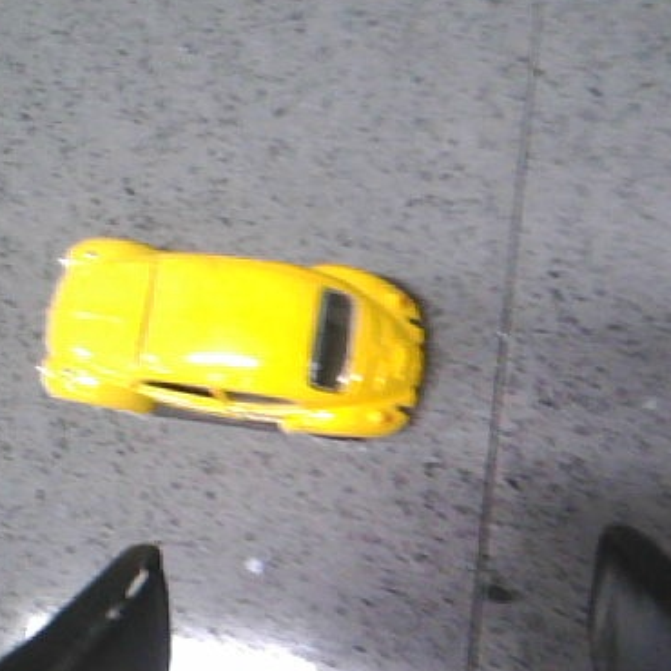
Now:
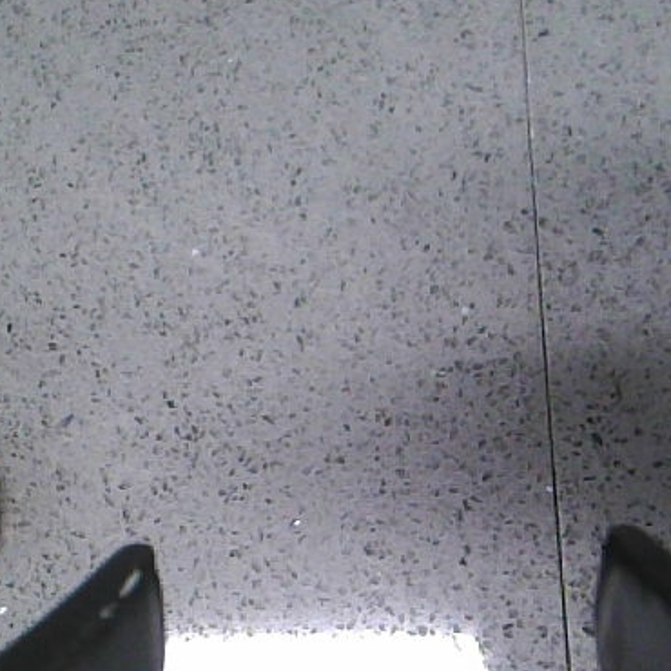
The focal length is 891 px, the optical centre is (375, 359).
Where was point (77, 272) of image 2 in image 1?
[68, 49]
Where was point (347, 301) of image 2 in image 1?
[331, 118]
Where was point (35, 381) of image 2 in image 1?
[3, 147]
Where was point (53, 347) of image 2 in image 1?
[28, 116]
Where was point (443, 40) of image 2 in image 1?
out of view
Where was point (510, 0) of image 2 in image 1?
out of view
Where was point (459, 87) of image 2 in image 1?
out of view
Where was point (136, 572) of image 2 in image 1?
on the gripper
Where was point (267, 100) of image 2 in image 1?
out of view
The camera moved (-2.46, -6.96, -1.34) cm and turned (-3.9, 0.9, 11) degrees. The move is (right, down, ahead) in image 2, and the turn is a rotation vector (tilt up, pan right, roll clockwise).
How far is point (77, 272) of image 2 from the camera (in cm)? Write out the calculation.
Same point in image 1: (68, 49)
Lens distortion: small
Without the rotation = (68, 49) rotated by (3.9, -0.9, -11) degrees = (-17, 46)
Disparity in y = 46 − 272 = -226 px
Pixels from centre = 46 − 359 = -313 px
Depth = (focal length × move down − pixels from centre × move ahead) ÷ disparity = (891 × (-6.96) − (-313) × (-1.34)) ÷ (-226) = (-6201.36 − 419.42) ÷ (-226) = -6620.78 ÷ (-226) = 29.3 cm
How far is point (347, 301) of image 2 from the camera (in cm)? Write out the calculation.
Same point in image 1: (331, 118)
Lens distortion: small
Without the rotation = (331, 118) rotated by (3.9, -0.9, -11) degrees = (264, 66)
Disparity in y = 66 − 301 = -235 px
Pixels from centre = 66 − 359 = -293 px
Depth = (focal length × move down − pixels from centre × move ahead) ÷ disparity = (891 × (-6.96) − (-293) × (-1.34)) ÷ (-235) = (-6201.36 − 392.62) ÷ (-235) = -6593.98 ÷ (-235) = 28.1 cm
